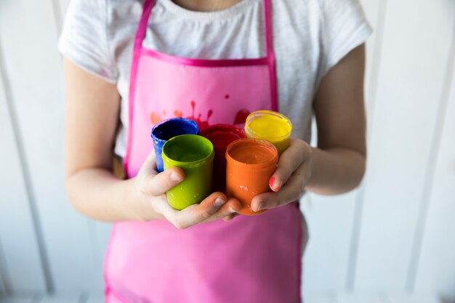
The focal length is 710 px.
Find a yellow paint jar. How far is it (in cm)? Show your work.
Location: (270, 128)
Edge pixels: (246, 118), (290, 136)
Size in pixels = √((290 − 246)² + (136 − 118)²) = 48 px
True size ≈ 4.3 cm
Distance from the camera = focal length × true size / size in pixels = 710 × 4.3 / 48 = 63.6 cm
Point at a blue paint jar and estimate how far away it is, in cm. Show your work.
Location: (170, 133)
Edge pixels: (155, 150), (186, 118)
Size in pixels = √((186 − 155)² + (150 − 118)²) = 45 px
True size ≈ 3.9 cm
Distance from the camera = focal length × true size / size in pixels = 710 × 3.9 / 45 = 61.5 cm
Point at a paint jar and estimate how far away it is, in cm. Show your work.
Location: (249, 171)
Edge pixels: (241, 213), (255, 139)
Size in pixels = √((255 − 241)² + (213 − 139)²) = 75 px
True size ≈ 6.3 cm
Distance from the camera = focal length × true size / size in pixels = 710 × 6.3 / 75 = 59.6 cm
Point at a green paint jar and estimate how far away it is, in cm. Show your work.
Location: (192, 168)
Edge pixels: (188, 205), (190, 134)
Size in pixels = √((190 − 188)² + (205 − 134)²) = 71 px
True size ≈ 6.0 cm
Distance from the camera = focal length × true size / size in pixels = 710 × 6.0 / 71 = 60.0 cm
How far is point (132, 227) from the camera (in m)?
0.794
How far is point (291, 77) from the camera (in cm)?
75.2
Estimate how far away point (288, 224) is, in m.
0.800
